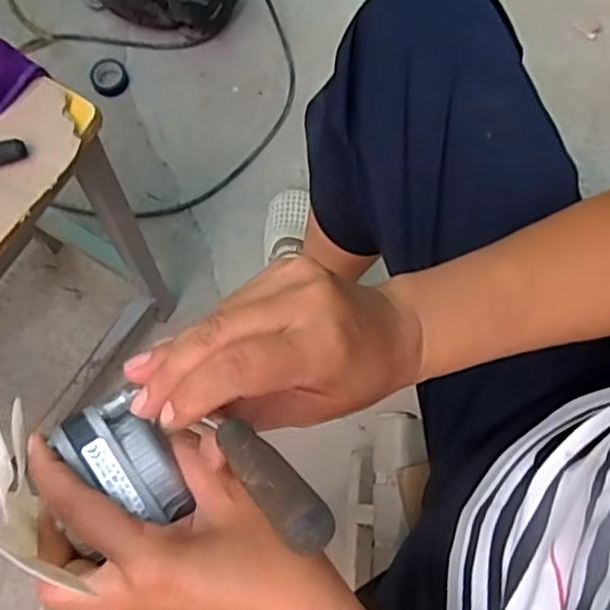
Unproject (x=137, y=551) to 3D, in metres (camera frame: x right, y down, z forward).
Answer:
(-0.072, 0.105, 0.278)

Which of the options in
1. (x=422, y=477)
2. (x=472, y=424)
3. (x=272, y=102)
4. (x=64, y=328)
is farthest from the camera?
(x=272, y=102)

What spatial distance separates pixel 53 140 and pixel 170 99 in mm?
558

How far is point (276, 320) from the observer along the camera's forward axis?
28.8 centimetres

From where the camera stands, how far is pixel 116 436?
0.314m

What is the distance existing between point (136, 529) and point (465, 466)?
0.271 meters

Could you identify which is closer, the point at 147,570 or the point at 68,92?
the point at 147,570

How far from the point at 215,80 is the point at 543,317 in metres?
0.807

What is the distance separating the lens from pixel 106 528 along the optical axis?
0.921 ft

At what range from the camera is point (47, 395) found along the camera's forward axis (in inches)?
35.20

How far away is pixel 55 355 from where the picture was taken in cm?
92.1

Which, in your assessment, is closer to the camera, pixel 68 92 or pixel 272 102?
pixel 68 92

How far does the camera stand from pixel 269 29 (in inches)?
41.98

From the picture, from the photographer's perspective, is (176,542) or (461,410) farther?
(461,410)

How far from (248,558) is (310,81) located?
903 mm

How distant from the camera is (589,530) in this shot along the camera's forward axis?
0.949 feet

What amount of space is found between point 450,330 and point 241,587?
0.531ft

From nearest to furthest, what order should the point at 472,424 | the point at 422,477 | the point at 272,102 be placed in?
the point at 472,424, the point at 422,477, the point at 272,102

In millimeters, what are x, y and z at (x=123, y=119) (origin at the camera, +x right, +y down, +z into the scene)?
(-273, -272, 1031)

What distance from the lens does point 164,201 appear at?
992mm

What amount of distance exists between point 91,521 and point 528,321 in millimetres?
245

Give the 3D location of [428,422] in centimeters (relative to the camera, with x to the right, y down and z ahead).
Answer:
(9.5, 9.3, 52.6)

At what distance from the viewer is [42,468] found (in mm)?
293
